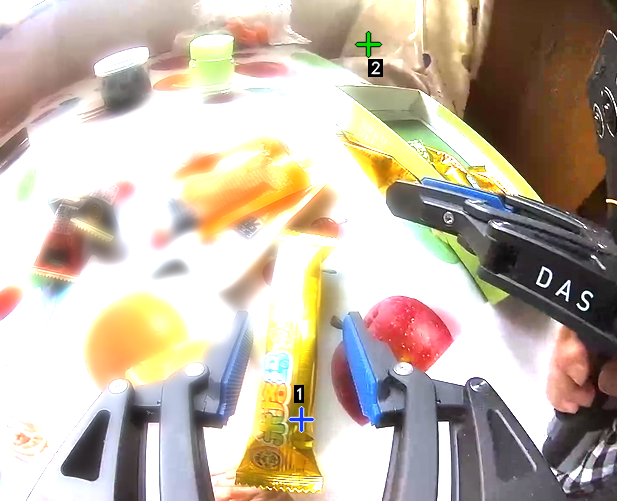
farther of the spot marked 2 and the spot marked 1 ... the spot marked 2
